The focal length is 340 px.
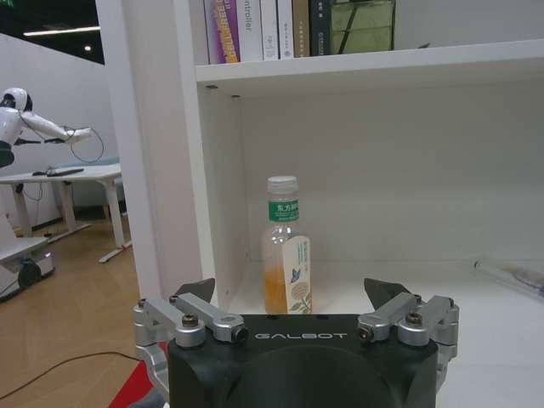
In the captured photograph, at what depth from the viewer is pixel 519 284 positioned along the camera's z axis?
520 mm

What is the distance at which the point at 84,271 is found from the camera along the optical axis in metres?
2.578

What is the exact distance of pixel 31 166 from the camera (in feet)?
11.573

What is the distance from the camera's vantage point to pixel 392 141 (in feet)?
2.009

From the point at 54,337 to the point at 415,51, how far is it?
2091 mm

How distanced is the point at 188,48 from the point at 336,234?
16.90 inches

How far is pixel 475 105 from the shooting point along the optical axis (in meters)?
0.582

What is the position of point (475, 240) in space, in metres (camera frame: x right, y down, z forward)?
(0.389, 0.065, 0.635)

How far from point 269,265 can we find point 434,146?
0.384 m

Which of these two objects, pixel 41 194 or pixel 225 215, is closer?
pixel 225 215

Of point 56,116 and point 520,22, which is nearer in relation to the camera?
point 520,22

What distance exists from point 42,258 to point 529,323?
2.876m

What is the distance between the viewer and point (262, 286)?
1.901 ft

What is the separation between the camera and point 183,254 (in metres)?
0.729

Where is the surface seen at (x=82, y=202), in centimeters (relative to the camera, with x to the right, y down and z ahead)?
(-227.6, -5.3, 397.7)

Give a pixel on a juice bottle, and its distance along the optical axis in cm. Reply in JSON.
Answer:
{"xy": [286, 260], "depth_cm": 43.9}

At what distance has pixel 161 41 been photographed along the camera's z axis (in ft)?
2.067

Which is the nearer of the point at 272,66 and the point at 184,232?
the point at 272,66
